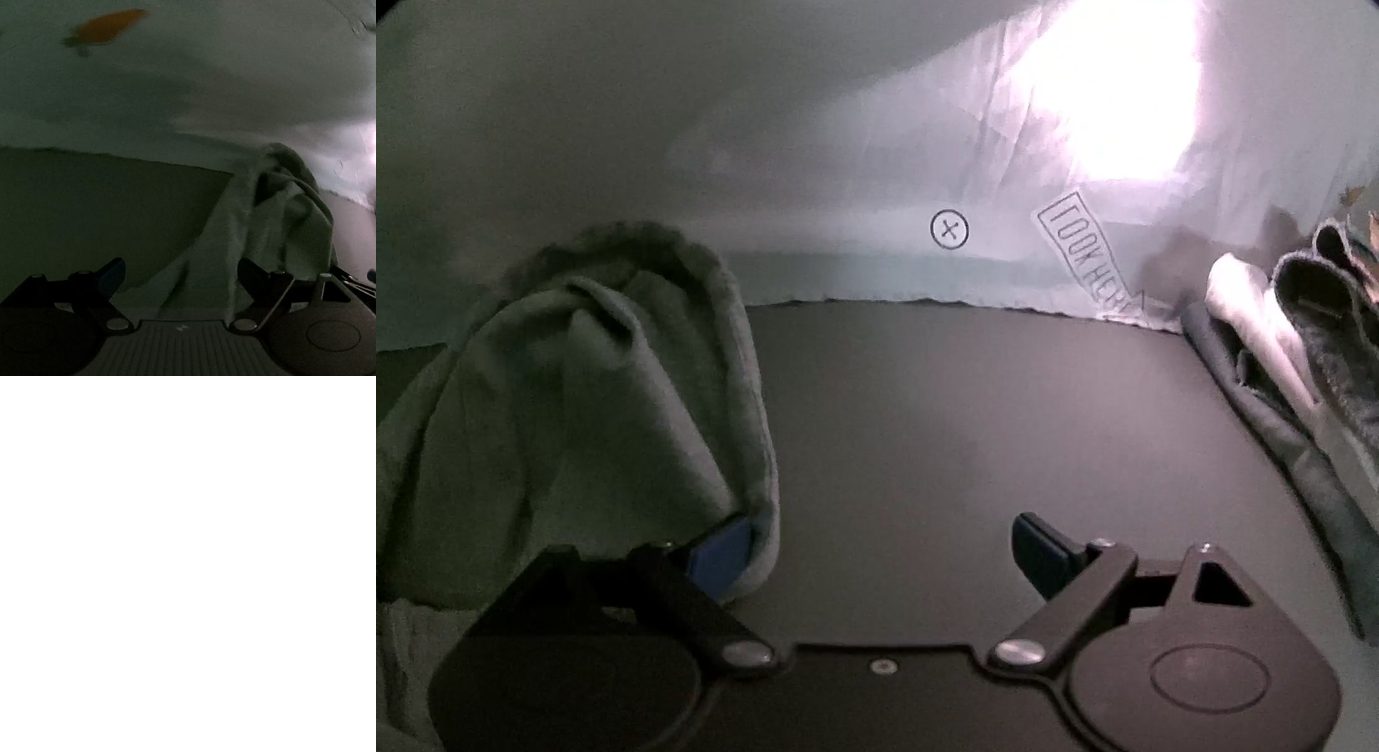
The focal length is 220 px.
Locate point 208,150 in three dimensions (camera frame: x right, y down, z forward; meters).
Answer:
(0.024, -0.046, 0.256)

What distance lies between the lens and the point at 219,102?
0.737 feet

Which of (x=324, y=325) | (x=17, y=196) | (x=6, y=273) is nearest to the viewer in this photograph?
(x=324, y=325)

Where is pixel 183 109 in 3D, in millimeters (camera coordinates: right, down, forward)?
(-4, -88, 229)

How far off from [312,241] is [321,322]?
6.14 inches

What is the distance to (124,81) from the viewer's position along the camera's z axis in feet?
0.633

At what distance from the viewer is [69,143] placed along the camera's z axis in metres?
0.208

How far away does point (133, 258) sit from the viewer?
159 mm

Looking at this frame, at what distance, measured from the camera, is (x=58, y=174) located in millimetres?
186

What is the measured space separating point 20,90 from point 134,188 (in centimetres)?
18.0

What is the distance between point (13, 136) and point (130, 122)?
0.147 meters

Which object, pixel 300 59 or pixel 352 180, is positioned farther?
pixel 352 180

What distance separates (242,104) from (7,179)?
26.6cm

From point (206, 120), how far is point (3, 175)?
235mm

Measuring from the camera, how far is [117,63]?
0.175 m

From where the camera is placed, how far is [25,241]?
5.38 inches

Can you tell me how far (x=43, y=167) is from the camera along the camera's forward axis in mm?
185

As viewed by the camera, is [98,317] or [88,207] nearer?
[98,317]

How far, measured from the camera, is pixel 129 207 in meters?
0.189

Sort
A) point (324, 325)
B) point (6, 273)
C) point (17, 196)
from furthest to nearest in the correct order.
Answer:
point (17, 196) → point (6, 273) → point (324, 325)

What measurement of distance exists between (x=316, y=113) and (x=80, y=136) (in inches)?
11.40

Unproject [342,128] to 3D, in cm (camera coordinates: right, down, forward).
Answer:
(23.0, -9.4, 24.9)

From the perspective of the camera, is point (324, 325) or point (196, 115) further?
point (196, 115)
